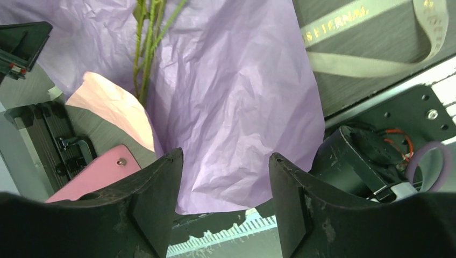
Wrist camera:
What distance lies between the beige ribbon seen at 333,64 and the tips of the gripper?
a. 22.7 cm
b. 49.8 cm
a
